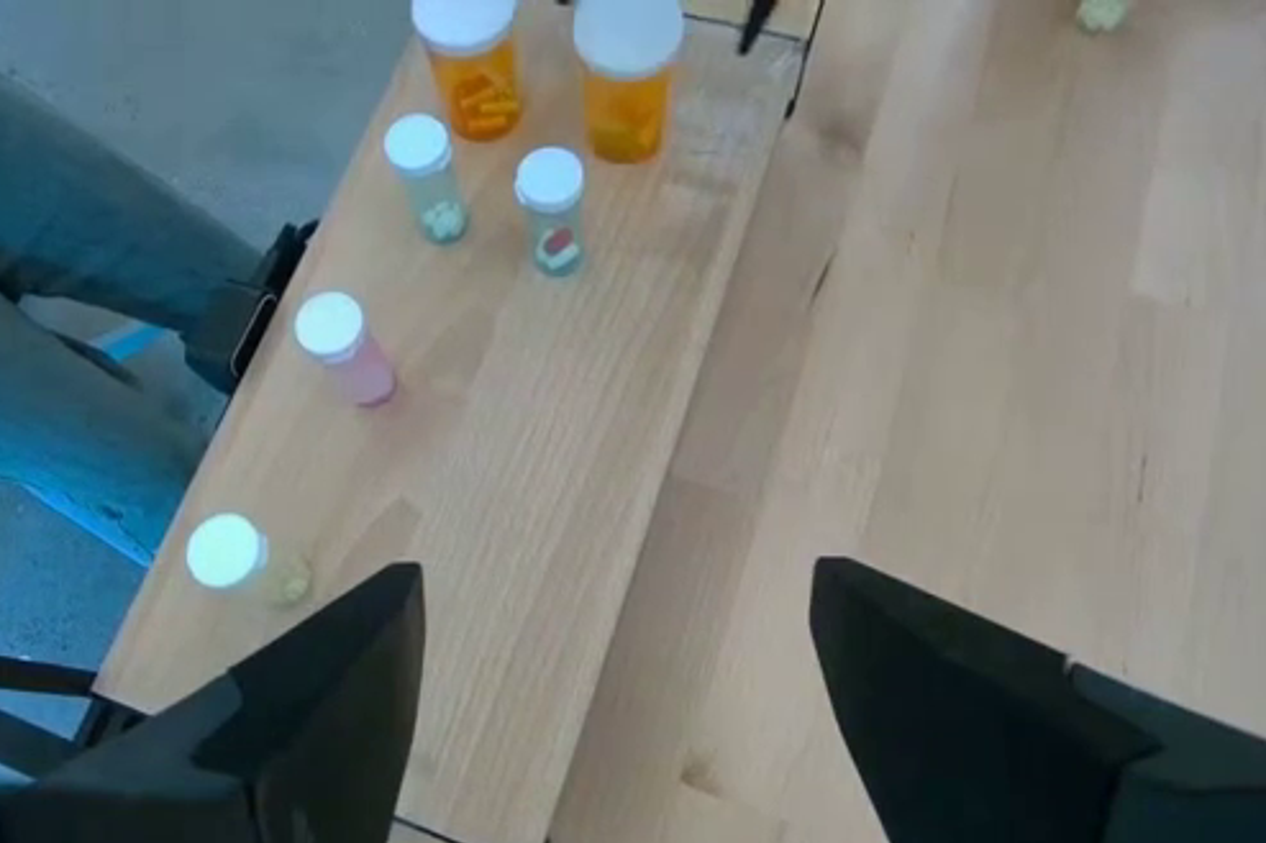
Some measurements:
Looking at the white cap at x=226, y=541, how wide is it (centimetres)? A rough figure will do. Digits only.

3

